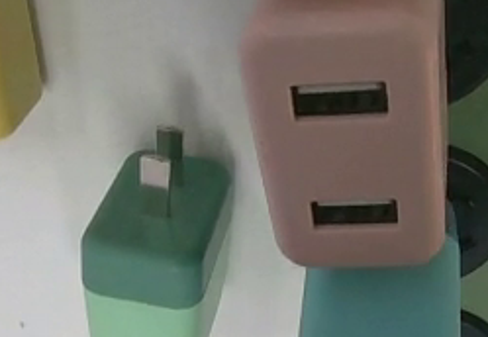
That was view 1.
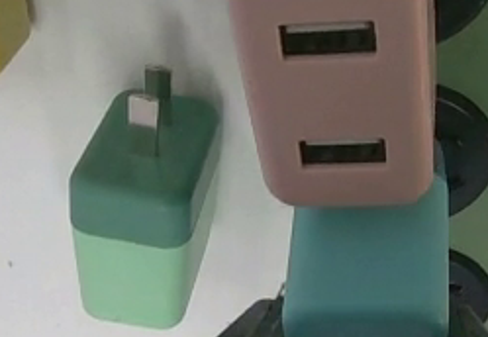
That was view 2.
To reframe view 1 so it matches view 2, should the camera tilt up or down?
down
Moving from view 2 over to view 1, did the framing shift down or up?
up
